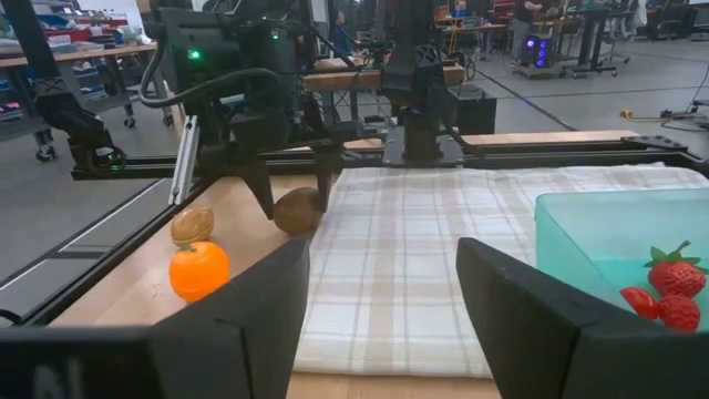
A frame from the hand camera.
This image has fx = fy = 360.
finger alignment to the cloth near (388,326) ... 0.7 inches right, then 5.5 inches down
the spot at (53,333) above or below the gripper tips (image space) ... below
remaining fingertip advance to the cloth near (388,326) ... 5.3 inches
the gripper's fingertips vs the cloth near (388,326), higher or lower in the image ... higher
